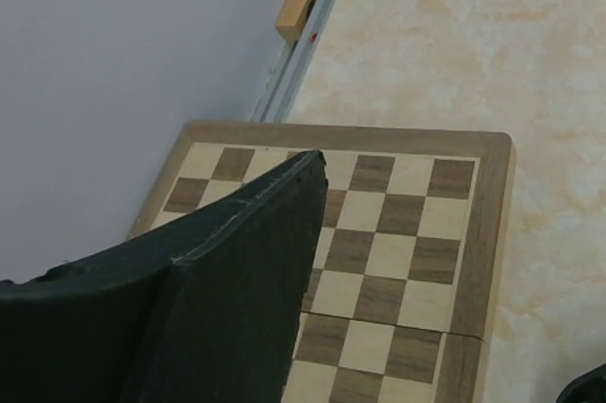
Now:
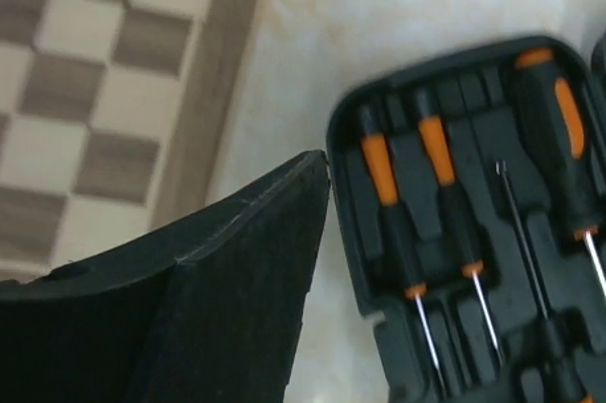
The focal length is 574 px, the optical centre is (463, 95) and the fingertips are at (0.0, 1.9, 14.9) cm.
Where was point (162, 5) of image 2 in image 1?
[419, 325]
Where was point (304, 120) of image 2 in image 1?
out of view
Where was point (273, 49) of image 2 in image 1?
[503, 351]
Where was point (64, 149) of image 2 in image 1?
out of view
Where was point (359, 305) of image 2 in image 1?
out of view
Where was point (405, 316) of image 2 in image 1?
out of view
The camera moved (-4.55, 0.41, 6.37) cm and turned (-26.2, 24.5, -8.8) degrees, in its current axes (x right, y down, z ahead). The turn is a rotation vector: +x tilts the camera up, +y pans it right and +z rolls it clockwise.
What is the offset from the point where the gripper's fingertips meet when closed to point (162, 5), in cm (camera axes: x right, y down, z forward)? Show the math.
In image 1: (419, 325)
Lens distortion: small, but the shift is too small to rely on once the turn is undone
Estimated depth: about 26.5 cm
Right of the camera = (x - centre x) * depth / focal length = (162 - 463) * 26.5 / 574 = -13.9 cm
Down from the camera = (y - centre y) * depth / focal length = (5 - 95) * 26.5 / 574 = -4.2 cm
Offset = (right, down, depth) - fingertips = (-13.9, -4.2, 26.5) - (0.0, 1.9, 14.9) = (-13.9, -6.1, 11.6) cm
Is that point where the fingertips would close? no
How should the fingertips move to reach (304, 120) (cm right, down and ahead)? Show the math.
In image 1: out of view, so can't triangulate
Estimated depth: about 29.7 cm
Right of the camera = (x - centre x) * depth / focal length = (304 - 463) * 29.7 / 574 = -8.2 cm
Down from the camera = (y - centre y) * depth / focal length = (120 - 95) * 29.7 / 574 = 1.3 cm
Offset = (right, down, depth) - fingertips = (-8.2, 1.3, 29.7) - (0.0, 1.9, 14.9) = (-8.2, -0.6, 14.8) cm
Is that point where the fingertips would close? no
